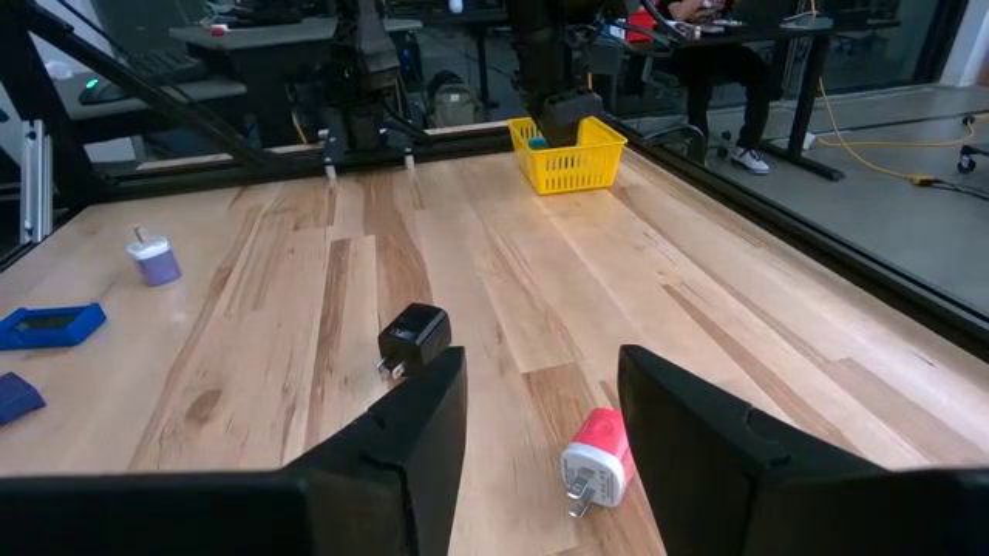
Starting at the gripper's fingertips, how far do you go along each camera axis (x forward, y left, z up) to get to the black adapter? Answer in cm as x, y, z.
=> [20.0, 6.7, -1.8]
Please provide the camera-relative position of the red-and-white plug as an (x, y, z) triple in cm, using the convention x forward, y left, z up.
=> [22.1, -4.2, -7.9]
